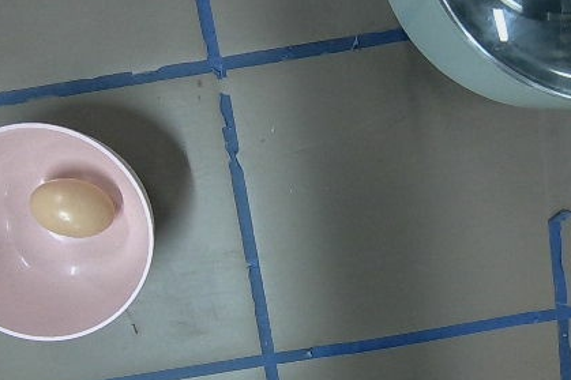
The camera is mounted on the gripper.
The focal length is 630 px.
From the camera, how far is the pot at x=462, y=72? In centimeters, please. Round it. Maybe 38 centimetres.
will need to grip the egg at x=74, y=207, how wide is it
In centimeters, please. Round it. 6 centimetres wide.
